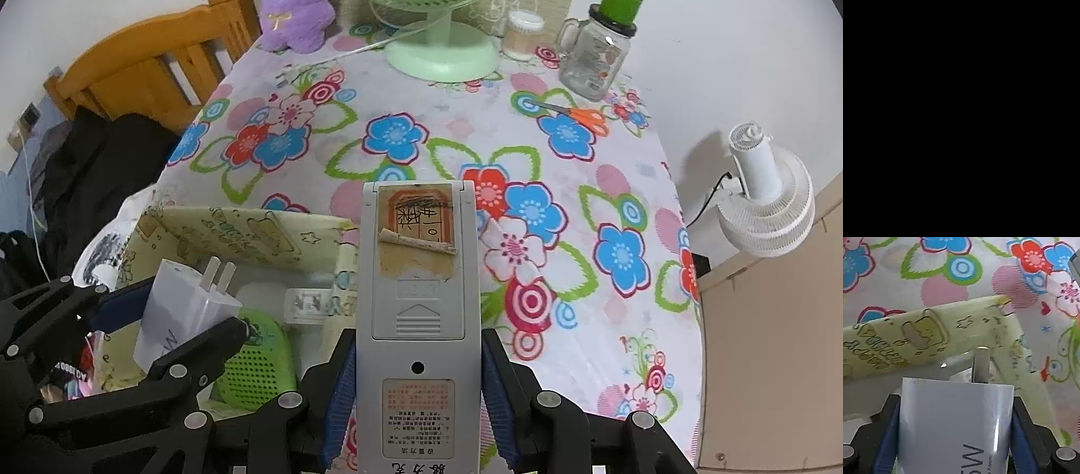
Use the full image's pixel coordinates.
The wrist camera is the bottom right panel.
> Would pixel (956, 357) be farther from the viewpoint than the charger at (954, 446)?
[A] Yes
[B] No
[A]
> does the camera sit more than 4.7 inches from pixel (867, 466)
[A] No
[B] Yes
[A]
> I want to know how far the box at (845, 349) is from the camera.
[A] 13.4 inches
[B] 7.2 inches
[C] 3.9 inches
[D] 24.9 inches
[B]
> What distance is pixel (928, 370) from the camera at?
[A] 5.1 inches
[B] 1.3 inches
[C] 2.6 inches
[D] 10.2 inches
[D]
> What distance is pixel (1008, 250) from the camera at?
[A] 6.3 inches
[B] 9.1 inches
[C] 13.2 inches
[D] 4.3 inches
[C]
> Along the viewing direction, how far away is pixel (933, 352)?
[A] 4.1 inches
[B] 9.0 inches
[B]
